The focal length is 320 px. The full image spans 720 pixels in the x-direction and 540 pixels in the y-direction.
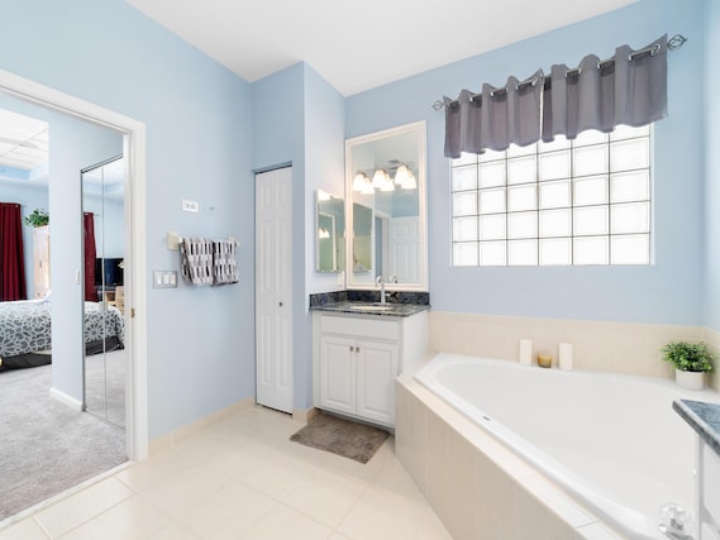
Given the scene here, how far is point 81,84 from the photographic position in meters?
1.71

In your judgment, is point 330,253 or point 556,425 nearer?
point 556,425

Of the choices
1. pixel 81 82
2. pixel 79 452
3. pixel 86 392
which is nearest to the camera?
pixel 81 82

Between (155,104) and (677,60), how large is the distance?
3173 mm

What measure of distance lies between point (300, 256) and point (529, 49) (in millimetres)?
2201

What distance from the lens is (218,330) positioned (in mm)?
2452

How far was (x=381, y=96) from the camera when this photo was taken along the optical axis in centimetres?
284

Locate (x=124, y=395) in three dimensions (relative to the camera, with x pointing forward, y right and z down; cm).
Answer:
(210, -156, 83)

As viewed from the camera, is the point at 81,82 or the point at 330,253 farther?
the point at 330,253

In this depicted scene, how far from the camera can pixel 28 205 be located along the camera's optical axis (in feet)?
18.0

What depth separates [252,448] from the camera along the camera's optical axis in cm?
210

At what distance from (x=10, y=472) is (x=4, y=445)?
1.37 ft

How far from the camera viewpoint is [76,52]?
1.69m

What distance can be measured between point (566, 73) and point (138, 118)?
2.69 metres

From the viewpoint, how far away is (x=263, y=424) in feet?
7.96

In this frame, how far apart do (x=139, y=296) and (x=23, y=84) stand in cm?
116

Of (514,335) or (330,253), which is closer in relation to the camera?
(514,335)

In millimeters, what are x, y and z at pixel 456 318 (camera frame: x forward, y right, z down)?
(2547, 751, 377)

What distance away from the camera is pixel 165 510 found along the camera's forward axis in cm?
155

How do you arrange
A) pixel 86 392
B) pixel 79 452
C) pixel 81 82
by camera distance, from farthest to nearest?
pixel 86 392, pixel 79 452, pixel 81 82

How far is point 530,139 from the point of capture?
2.18 metres

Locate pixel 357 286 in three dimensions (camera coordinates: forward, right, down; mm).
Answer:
(2975, -27, 152)

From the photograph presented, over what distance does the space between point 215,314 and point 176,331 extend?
323 millimetres
